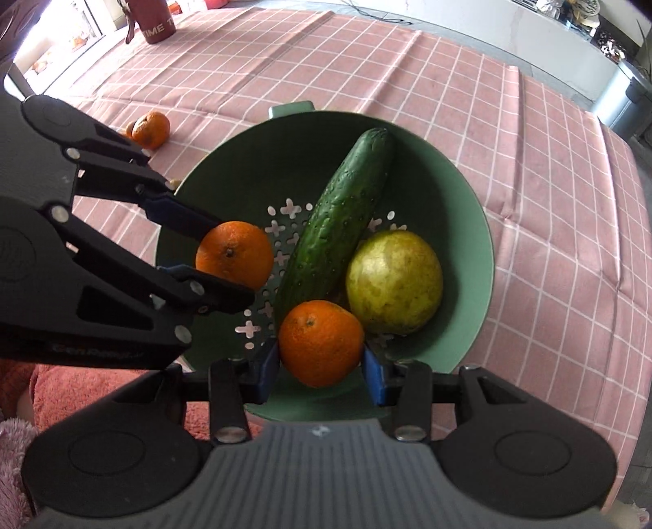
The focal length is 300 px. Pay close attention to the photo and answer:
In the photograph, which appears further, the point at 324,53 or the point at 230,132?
the point at 324,53

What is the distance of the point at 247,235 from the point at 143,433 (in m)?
0.121

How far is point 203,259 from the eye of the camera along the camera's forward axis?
0.510 feet

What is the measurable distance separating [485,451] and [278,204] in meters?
0.231

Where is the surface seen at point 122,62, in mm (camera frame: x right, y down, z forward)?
(-406, -434, 410)

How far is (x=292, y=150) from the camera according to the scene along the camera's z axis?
8.21 inches

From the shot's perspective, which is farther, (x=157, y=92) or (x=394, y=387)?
(x=157, y=92)

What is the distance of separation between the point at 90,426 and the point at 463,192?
0.670 feet

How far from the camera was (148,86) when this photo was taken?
351mm

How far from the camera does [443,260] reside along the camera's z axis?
0.193m

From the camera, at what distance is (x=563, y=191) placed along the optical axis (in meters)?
0.256

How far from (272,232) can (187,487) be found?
222 mm

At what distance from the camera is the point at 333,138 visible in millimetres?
202

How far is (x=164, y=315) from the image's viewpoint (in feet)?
0.307

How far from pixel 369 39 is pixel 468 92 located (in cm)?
17.6

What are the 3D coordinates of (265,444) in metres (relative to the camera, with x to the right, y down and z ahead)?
(-0.011, 0.033, 0.053)

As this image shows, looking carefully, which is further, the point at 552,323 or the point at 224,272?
the point at 552,323

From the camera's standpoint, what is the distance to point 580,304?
0.213 meters

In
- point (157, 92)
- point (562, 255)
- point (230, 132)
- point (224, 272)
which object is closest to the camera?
point (224, 272)

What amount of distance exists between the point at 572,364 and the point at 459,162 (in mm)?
224

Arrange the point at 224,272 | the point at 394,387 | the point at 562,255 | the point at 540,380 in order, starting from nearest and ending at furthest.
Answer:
the point at 394,387 < the point at 224,272 < the point at 540,380 < the point at 562,255

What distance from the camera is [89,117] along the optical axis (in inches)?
4.21

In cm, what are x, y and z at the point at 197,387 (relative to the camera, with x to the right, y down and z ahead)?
(-3.8, 3.5, 8.4)
